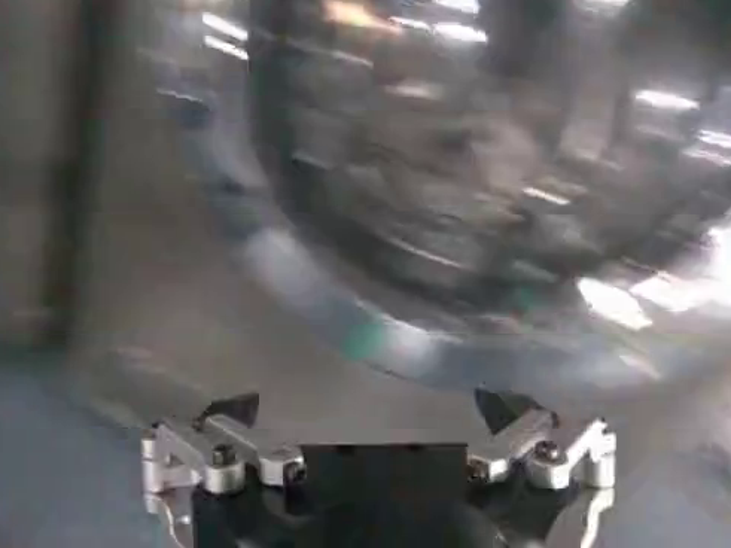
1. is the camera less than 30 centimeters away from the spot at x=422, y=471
yes
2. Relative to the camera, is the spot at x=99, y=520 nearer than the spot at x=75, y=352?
yes
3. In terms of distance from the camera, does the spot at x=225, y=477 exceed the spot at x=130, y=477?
no
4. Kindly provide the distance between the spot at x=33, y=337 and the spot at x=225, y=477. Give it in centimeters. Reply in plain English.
Straight-line distance, the spot at x=33, y=337 to the spot at x=225, y=477: 65.8 centimeters.
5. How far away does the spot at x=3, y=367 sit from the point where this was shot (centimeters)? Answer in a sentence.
The spot at x=3, y=367 sits 60.6 centimeters from the camera.
